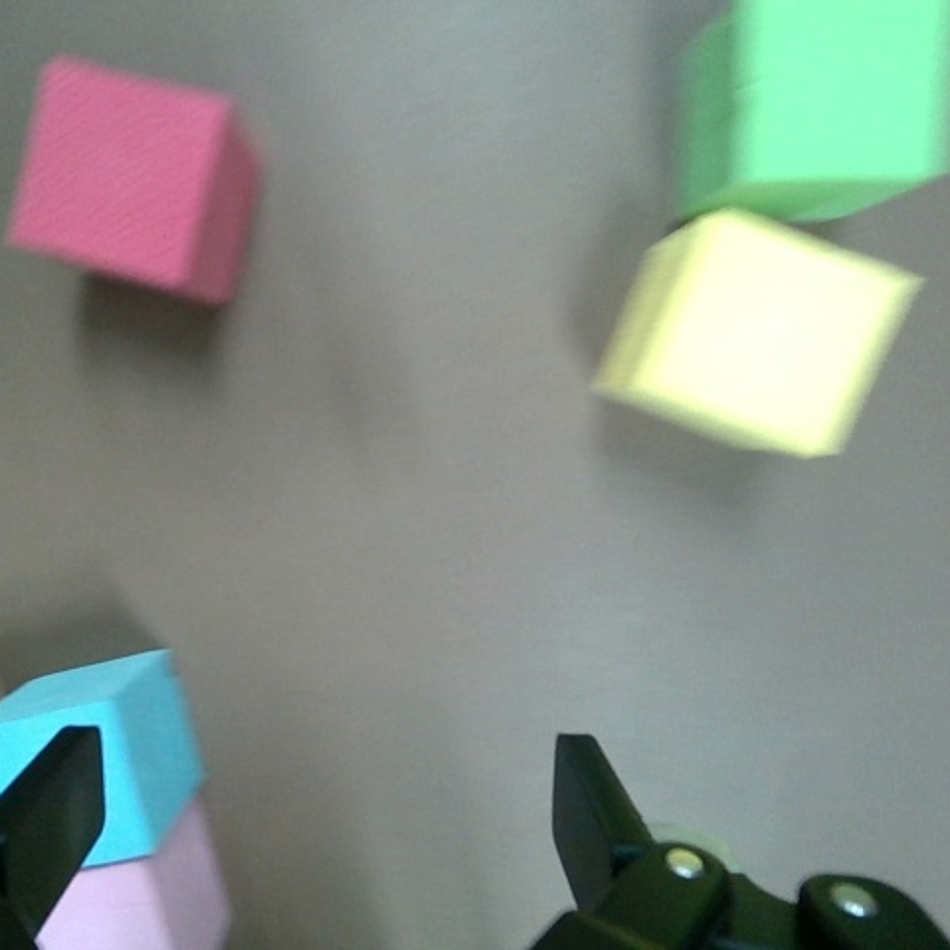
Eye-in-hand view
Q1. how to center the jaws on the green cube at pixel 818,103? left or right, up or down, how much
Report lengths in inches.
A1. You'd go 5.7 inches to the right and 6.7 inches up.

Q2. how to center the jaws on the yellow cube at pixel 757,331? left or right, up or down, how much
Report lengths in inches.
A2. You'd go 5.1 inches to the right and 4.0 inches up.

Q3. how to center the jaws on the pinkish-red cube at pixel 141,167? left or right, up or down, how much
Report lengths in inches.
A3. You'd go 2.6 inches to the left and 6.2 inches up.

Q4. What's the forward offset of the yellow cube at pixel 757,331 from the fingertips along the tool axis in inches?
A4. Approximately 3.3 inches.

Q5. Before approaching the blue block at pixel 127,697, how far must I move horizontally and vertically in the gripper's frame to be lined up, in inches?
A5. Aligning the claw with the blue block at pixel 127,697 in gripper coordinates takes 3.2 inches to the left and 1.0 inches down.

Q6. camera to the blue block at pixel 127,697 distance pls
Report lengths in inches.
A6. Looks like 11.0 inches.

